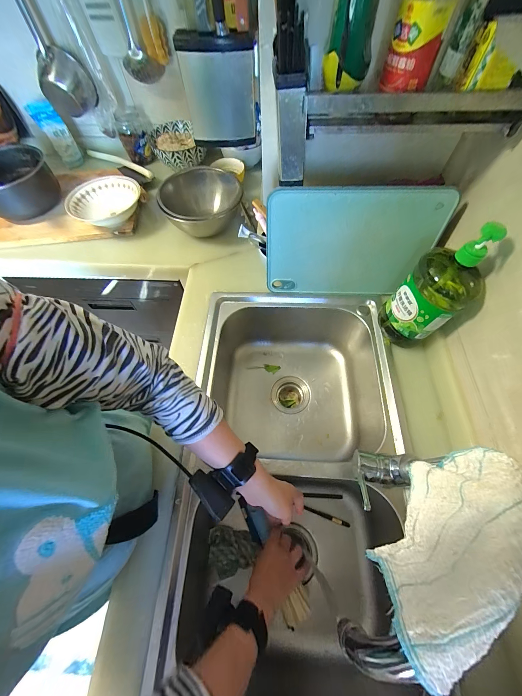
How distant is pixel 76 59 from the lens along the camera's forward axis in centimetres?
79.6

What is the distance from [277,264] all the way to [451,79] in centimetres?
40.4

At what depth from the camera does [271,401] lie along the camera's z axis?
733 millimetres

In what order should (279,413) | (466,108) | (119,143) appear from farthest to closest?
(119,143) → (279,413) → (466,108)

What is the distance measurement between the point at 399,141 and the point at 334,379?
0.535 m

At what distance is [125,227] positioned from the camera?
777 mm

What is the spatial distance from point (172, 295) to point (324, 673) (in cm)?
93.8

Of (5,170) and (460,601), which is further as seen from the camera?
(5,170)

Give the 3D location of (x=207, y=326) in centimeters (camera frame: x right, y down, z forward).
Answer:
(-13.1, -5.2, 63.5)

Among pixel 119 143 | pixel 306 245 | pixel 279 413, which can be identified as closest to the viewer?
pixel 306 245

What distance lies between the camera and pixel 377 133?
40.7cm

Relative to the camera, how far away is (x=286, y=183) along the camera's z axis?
47.2cm

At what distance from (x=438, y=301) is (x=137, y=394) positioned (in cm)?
52.7

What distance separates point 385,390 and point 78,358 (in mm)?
549

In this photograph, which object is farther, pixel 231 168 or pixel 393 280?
pixel 231 168

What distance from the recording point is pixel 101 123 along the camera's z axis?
954 mm

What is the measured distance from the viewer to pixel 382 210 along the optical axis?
51.2 cm

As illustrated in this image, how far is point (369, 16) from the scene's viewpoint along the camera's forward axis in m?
0.315

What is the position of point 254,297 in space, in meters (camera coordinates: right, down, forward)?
(-0.018, -0.131, 0.667)

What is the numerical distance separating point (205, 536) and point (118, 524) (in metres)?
0.302

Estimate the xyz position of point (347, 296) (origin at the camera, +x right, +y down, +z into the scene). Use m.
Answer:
(0.216, -0.130, 0.650)

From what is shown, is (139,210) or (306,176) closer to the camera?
(306,176)

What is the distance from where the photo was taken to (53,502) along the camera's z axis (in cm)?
20.1
